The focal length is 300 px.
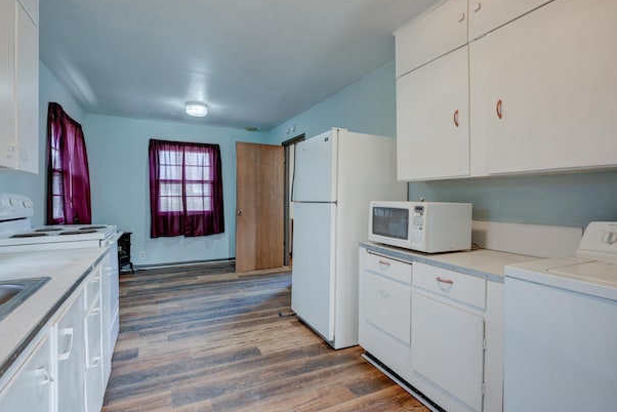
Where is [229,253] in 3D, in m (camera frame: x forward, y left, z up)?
(5.57, 1.46, -0.87)

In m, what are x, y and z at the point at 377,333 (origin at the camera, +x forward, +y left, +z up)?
(2.09, -0.48, -0.88)

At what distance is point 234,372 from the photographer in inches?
81.0

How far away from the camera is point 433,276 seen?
5.44ft

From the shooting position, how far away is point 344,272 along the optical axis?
2.43 meters

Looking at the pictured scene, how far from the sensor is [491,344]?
1367 mm

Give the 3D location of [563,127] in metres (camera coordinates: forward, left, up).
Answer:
(1.32, -1.12, 0.35)

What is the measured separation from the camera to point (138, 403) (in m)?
1.74

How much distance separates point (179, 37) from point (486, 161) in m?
2.34

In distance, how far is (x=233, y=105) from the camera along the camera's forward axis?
4055mm

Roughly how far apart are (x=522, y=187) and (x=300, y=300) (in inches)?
79.1

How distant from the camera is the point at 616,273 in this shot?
1.04 metres

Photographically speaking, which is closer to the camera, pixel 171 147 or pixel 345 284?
pixel 345 284

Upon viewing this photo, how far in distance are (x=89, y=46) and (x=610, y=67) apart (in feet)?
11.0

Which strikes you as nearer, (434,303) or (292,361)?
(434,303)

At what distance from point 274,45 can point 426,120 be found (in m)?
1.38

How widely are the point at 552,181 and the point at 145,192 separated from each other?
17.0 ft

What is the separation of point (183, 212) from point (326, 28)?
3.91 meters

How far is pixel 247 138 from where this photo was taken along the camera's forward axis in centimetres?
567

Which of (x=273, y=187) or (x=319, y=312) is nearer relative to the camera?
(x=319, y=312)

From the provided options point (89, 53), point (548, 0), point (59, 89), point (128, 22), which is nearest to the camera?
point (548, 0)

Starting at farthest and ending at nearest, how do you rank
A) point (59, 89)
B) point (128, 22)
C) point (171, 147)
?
point (171, 147), point (59, 89), point (128, 22)

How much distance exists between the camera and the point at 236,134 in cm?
557
